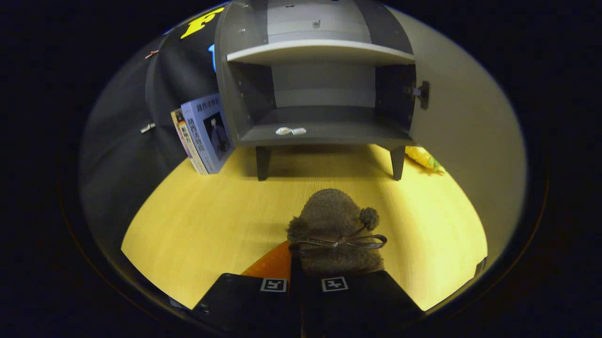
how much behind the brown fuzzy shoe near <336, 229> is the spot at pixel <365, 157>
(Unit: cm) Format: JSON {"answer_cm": 27.1}
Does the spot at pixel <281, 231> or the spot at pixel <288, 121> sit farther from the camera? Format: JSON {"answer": "spot at pixel <288, 121>"}
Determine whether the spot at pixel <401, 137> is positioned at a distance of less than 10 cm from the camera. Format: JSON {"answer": false}
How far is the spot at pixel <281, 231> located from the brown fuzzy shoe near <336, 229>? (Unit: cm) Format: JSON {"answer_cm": 15.4}
